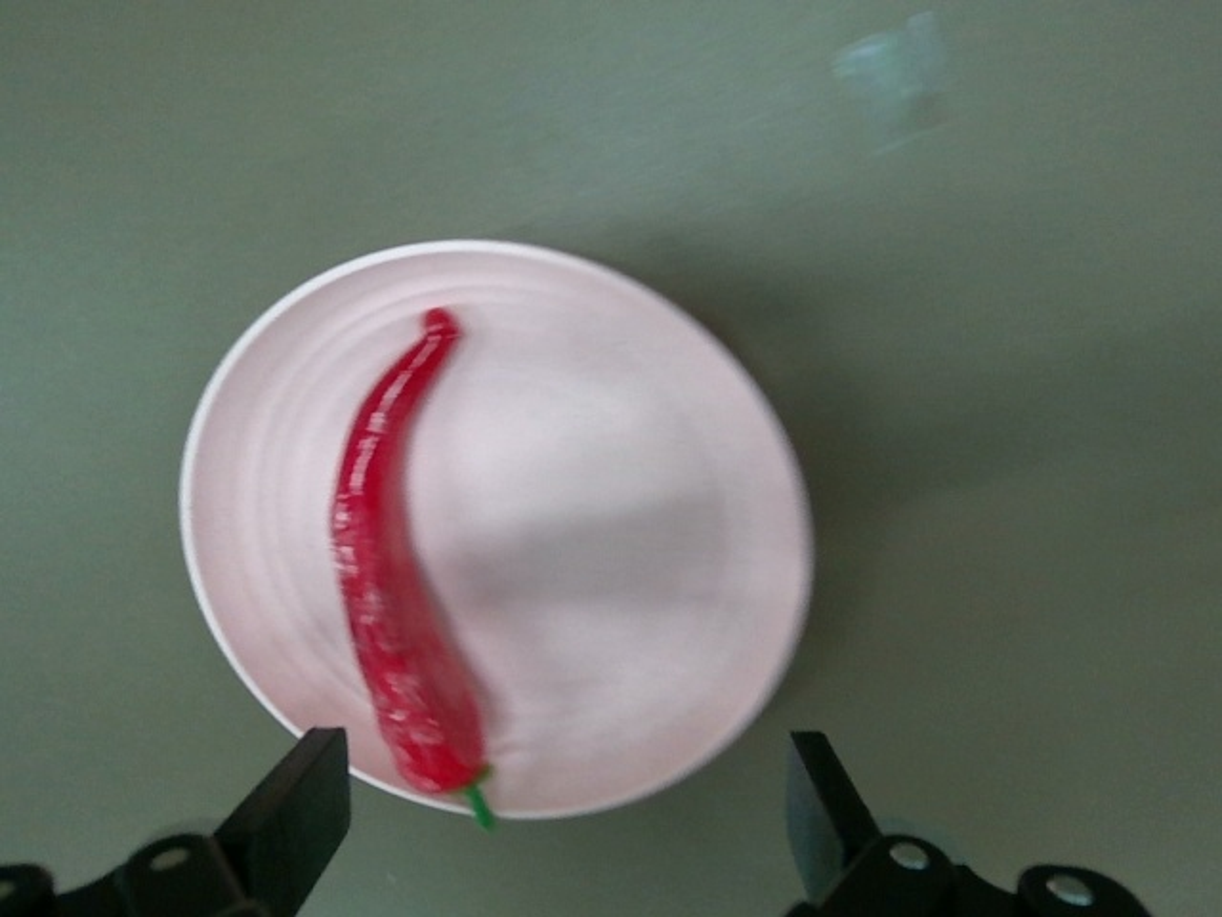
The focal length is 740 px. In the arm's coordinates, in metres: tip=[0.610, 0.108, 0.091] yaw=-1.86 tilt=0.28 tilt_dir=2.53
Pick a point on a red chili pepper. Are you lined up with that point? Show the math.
Red chili pepper: at (392, 572)
Where the gripper would land: (609, 558)
Error right in the image ≈ -0.069 m
Error up in the image ≈ 0.003 m
Image right, in the arm's axes = (cos(yaw), sin(yaw)) = (cos(-1.86), sin(-1.86)) = (-0.285, -0.958)
Image up, in the arm's axes = (-sin(yaw), cos(yaw)) = (0.958, -0.285)
Move = error right × image right + error up × image up = -0.069 × (-0.285, -0.958) + 0.003 × (0.958, -0.285) = (0.023, 0.065) m
Target = tip + move = (0.610, 0.108) + (0.023, 0.065) = (0.633, 0.173) m
Distance to move = √(0.023² + 0.065²) = 0.069 m
Lined up (within 0.02 m)? 0.069 ≥ 0.02, so no
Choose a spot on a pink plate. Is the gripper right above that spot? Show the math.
Pink plate: at (629, 554)
Where the gripper would land: (609, 558)
Error right in the image ≈ 0.007 m
Error up in the image ≈ 0.001 m
Image right, in the arm's axes = (cos(yaw), sin(yaw)) = (cos(-1.86), sin(-1.86)) = (-0.285, -0.958)
Image up, in the arm's axes = (-sin(yaw), cos(yaw)) = (0.958, -0.285)
Move = error right × image right + error up × image up = 0.007 × (-0.285, -0.958) + 0.001 × (0.958, -0.285) = (-0.001, -0.007) m
Target = tip + move = (0.610, 0.108) + (-0.001, -0.007) = (0.609, 0.101) m
Distance to move = √((-0.001)² + (-0.007)²) = 0.007 m
Lined up (within 0.02 m)? 0.007 < 0.02, so yes
